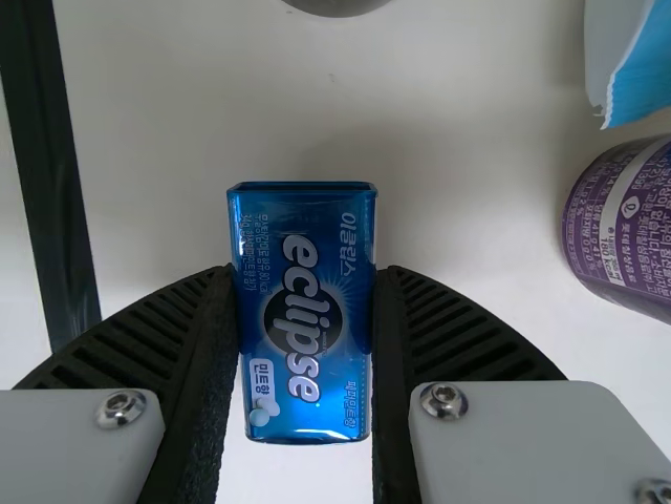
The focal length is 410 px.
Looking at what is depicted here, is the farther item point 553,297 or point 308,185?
point 553,297

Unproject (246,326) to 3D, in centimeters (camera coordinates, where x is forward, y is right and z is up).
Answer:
(11.0, -2.4, -2.0)

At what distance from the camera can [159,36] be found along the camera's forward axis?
0.420 feet

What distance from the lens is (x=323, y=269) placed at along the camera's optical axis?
105mm

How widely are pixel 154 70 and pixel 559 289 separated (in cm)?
15.7

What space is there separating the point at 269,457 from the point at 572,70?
17.3 centimetres

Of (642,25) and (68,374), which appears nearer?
(68,374)

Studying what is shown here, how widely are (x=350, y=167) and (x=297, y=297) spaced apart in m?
0.052

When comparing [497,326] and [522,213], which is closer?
[497,326]

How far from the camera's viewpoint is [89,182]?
0.133 metres

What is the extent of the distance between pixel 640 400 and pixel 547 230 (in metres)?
0.079

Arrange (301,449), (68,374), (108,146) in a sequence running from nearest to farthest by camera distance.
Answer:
(68,374) → (108,146) → (301,449)

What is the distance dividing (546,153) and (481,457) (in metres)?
0.118

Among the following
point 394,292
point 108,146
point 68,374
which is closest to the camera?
point 68,374

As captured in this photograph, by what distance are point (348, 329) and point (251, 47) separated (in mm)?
93

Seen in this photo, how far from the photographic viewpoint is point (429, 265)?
0.144 metres

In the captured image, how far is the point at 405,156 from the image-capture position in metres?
0.138

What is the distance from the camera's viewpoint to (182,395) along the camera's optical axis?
72 mm

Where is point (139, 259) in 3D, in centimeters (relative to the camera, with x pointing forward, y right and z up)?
(13.8, -6.6, -0.3)

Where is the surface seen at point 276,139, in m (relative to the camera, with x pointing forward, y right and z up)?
(0.135, -0.020, 0.037)

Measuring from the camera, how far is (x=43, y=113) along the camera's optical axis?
0.130 m

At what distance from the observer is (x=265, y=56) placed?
131 millimetres

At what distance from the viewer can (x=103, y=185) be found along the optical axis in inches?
5.26
